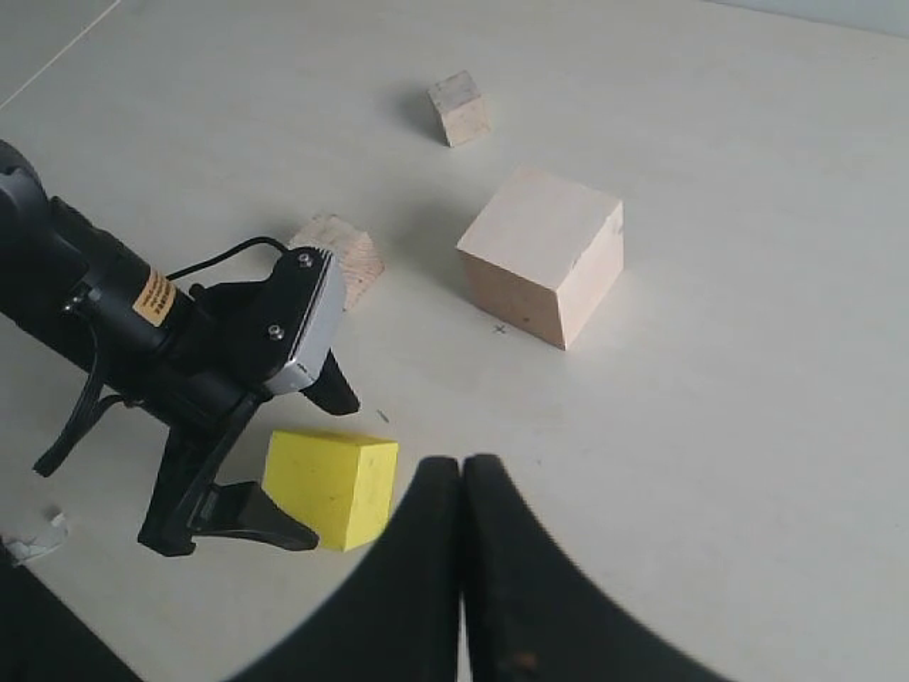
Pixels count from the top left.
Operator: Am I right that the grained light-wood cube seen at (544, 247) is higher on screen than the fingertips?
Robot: Yes.
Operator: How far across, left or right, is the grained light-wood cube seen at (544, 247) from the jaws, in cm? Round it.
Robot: It's 6 cm right.
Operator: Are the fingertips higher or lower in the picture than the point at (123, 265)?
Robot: The fingertips are lower in the picture.
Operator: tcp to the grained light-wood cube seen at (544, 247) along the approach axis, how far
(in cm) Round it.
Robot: About 33 cm.
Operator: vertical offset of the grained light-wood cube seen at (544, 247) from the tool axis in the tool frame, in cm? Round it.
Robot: Move 4 cm down.
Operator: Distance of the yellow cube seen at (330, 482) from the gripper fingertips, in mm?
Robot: About 311 mm straight-line.
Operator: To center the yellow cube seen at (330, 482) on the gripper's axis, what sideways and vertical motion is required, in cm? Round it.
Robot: Shift 7 cm left and 16 cm down.
